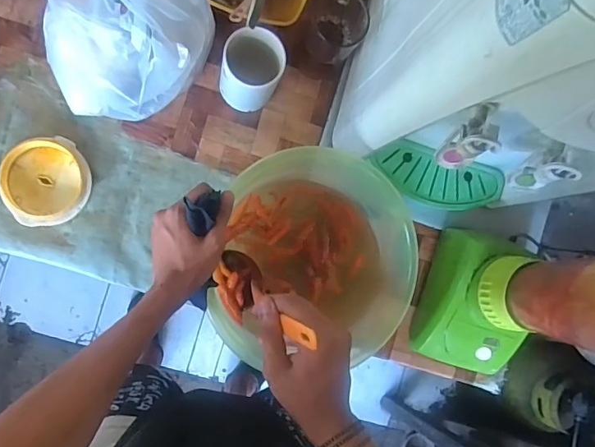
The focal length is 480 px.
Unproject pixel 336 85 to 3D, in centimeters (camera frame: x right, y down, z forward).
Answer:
(5.5, -20.7, 75.4)

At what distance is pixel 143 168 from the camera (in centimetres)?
67.7

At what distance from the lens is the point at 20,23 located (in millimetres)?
655

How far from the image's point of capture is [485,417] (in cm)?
153.8

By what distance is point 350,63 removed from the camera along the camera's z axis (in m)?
0.738

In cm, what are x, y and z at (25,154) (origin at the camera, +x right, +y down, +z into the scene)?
(-37.4, -9.3, 63.2)

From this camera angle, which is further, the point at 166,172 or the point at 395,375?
the point at 395,375

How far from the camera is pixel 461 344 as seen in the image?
2.389 feet

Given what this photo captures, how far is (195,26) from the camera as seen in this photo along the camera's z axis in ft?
1.932

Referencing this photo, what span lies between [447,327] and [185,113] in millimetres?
495

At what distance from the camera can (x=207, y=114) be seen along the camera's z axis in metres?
0.710

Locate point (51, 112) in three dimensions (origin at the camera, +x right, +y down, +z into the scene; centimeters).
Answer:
(-34.5, -15.2, 65.1)

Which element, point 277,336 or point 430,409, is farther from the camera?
point 430,409

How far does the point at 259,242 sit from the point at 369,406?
3.665 feet

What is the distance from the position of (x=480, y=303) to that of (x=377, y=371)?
0.984 m

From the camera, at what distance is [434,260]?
0.766m

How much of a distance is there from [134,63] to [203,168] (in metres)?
0.186

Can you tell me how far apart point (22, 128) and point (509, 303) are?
696 millimetres

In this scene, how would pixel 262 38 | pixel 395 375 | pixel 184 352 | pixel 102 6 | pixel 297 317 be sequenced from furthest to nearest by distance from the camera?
pixel 395 375 → pixel 184 352 → pixel 262 38 → pixel 102 6 → pixel 297 317

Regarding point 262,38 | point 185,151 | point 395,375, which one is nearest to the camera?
point 262,38

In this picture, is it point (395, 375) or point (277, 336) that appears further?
point (395, 375)

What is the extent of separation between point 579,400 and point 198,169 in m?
1.328

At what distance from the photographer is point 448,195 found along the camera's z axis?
734 mm
